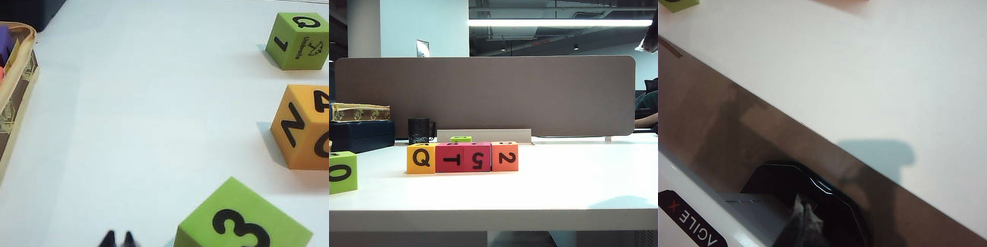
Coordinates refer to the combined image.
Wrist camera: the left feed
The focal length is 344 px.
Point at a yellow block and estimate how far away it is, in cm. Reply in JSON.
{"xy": [322, 125], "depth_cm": 25.5}
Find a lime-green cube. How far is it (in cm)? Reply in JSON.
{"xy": [238, 243], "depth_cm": 17.0}
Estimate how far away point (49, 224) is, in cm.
22.6
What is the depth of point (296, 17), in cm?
40.6
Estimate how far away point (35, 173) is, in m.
0.258
